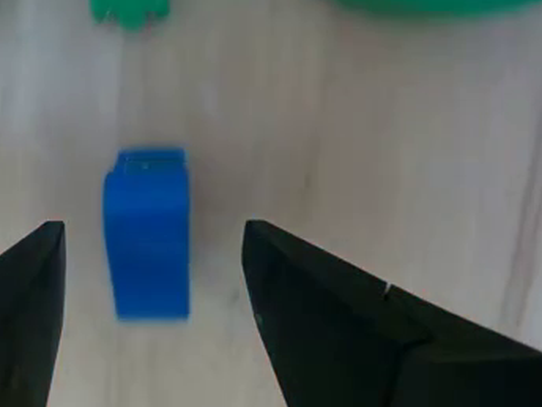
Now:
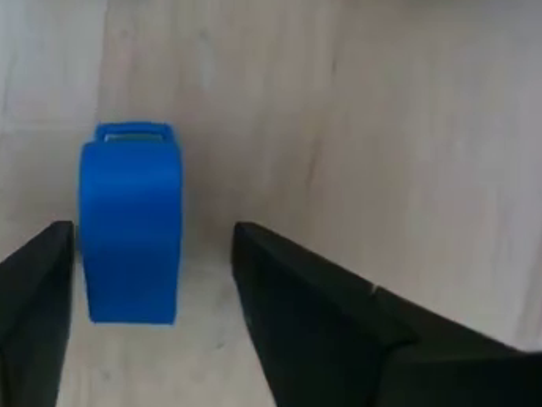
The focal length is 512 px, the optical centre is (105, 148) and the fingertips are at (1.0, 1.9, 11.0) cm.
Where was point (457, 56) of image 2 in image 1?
[433, 81]
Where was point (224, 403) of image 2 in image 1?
[239, 387]
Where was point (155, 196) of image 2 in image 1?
[166, 212]
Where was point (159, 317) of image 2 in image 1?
[175, 315]
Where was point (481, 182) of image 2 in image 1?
[460, 186]
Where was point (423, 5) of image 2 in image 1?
[402, 38]
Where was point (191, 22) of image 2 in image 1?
[196, 60]
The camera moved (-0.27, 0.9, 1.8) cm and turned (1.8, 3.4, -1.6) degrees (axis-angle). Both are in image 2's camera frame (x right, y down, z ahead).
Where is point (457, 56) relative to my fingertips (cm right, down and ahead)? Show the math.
Match in image 1: (433, 81)
Lens distortion: small
Corrected for the turn = (433, 81) rotated by (-1.8, -3.4, 1.6) degrees = (392, 108)
Parallax in x = 392 − 457 = -65 px
Pixels from centre = 392 − 105 = 287 px
Depth = (focal length × move right − pixels from centre × move ahead) / parallax = (512 × (-0.27) − 287 × 1.8) / (-65) = (-138.24 − 516.6) / (-65) = -654.84 / (-65) = 10.1 cm
Right of the camera = (x − centre x) × depth / focal length = (457 − 105) × 10.1 / 512 = 6.9 cm
Down from the camera = (y − centre y) × depth / focal length = (56 − 148) × 10.1 / 512 = -1.8 cm
From the fingertips = (right, down, depth) − fingertips = (6.9, -1.8, 10.1) − (1.0, 1.9, 11.0) = (5.9, -3.7, -0.9) cm
Would the fingertips close on that exact spot? no
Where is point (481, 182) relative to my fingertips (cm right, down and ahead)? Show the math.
Match in image 1: (460, 186)
Lens distortion: small
Corrected for the turn = (460, 186) rotated by (-1.8, -3.4, 1.6) degrees = (416, 210)
Parallax in x = 416 − 481 = -65 px
Pixels from centre = 416 − 105 = 311 px
Depth = (focal length × move right − pixels from centre × move ahead) / parallax = (512 × (-0.27) − 311 × 1.8) / (-65) = (-138.24 − 559.8) / (-65) = -698.04 / (-65) = 10.7 cm
Right of the camera = (x − centre x) × depth / focal length = (481 − 105) × 10.7 / 512 = 7.9 cm
Down from the camera = (y − centre y) × depth / focal length = (182 − 148) × 10.7 / 512 = 0.7 cm
From the fingertips = (right, down, depth) − fingertips = (7.9, 0.7, 10.7) − (1.0, 1.9, 11.0) = (6.9, -1.2, -0.3) cm
Would the fingertips close on that exact spot? no
